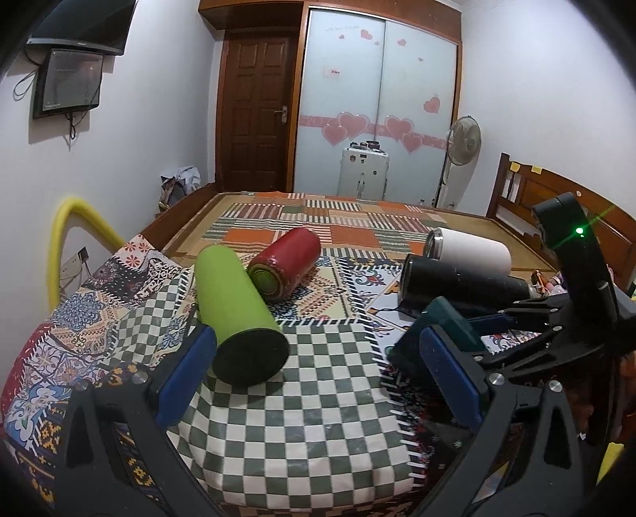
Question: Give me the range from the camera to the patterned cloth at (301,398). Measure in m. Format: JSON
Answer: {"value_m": 0.18}

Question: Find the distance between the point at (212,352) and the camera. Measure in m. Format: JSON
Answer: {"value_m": 0.10}

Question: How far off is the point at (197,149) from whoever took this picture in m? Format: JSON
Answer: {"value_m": 2.20}

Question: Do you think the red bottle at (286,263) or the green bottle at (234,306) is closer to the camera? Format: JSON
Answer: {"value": "green bottle"}

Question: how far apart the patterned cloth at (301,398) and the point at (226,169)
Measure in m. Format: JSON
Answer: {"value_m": 2.91}

